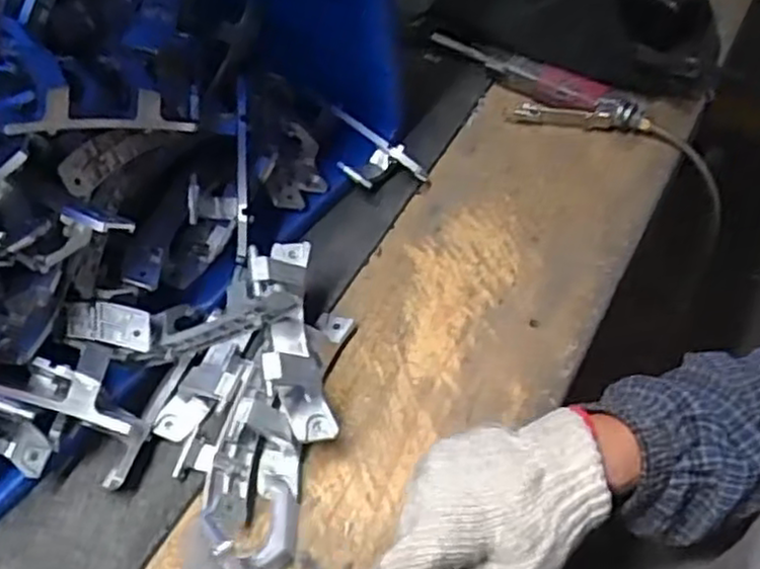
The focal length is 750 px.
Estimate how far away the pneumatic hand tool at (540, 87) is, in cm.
72.6
